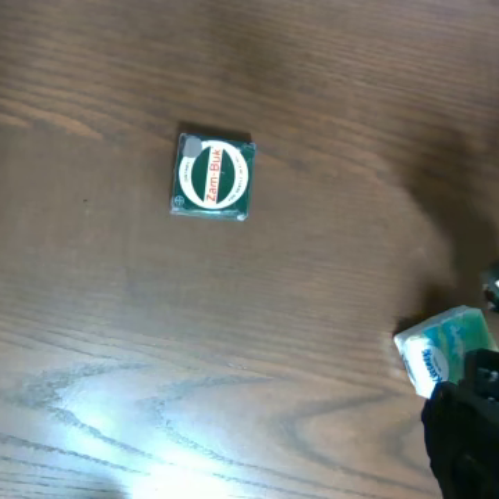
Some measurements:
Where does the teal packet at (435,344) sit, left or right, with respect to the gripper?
right
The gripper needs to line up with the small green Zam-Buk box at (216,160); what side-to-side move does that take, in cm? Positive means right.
1
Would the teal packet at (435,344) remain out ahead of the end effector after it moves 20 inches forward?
no
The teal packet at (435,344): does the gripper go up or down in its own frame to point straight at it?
down
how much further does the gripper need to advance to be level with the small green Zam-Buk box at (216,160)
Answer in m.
0.29
